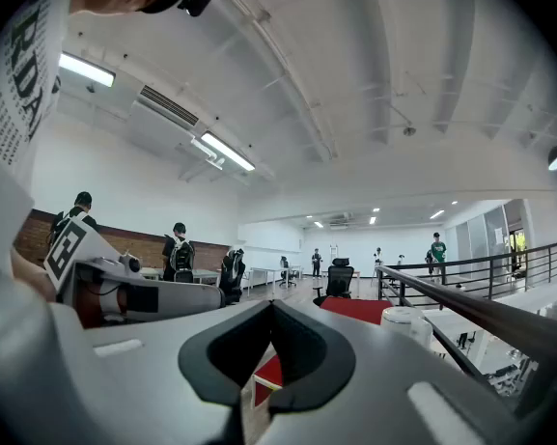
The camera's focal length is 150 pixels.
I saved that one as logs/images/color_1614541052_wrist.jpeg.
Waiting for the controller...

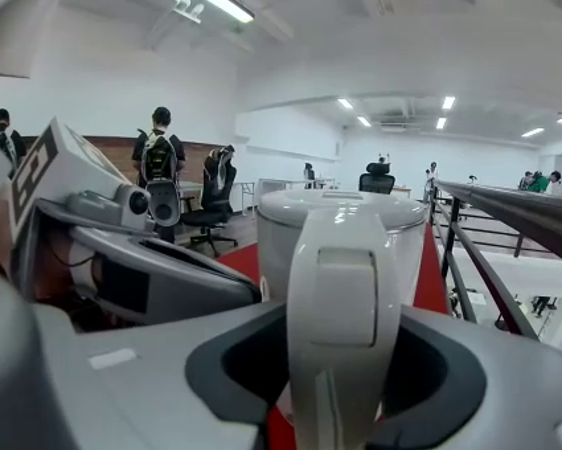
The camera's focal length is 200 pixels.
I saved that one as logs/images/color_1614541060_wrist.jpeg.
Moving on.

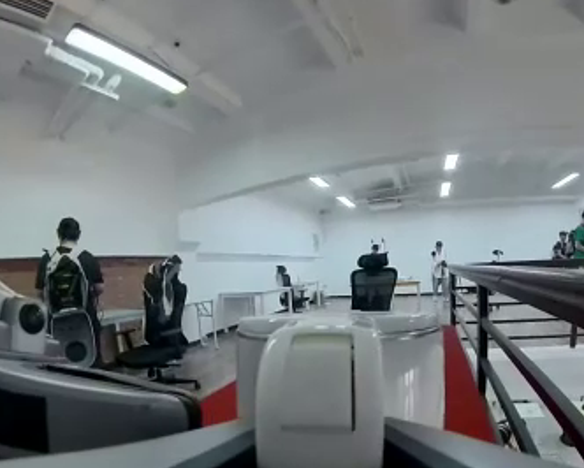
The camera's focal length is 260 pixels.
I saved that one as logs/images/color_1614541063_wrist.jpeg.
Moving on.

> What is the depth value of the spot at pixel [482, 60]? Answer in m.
around 2.05 m
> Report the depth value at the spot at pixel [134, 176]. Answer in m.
around 3.29 m
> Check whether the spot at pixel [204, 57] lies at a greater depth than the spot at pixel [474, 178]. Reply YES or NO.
NO
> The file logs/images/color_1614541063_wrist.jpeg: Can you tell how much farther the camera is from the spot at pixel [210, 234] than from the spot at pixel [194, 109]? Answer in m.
around 0.82 m
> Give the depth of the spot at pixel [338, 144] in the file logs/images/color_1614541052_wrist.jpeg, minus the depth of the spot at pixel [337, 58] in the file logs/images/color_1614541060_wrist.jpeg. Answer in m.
0.60 m
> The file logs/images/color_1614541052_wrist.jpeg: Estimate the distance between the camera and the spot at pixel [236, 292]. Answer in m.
around 2.12 m
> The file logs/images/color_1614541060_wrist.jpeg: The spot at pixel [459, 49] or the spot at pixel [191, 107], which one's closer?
the spot at pixel [459, 49]
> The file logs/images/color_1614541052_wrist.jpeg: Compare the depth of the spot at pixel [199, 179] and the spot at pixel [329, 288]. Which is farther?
the spot at pixel [199, 179]
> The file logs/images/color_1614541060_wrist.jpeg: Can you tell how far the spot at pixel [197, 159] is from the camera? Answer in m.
around 3.33 m
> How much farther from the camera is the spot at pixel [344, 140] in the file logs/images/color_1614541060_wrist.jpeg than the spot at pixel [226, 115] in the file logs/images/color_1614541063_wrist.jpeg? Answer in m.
1.61 m
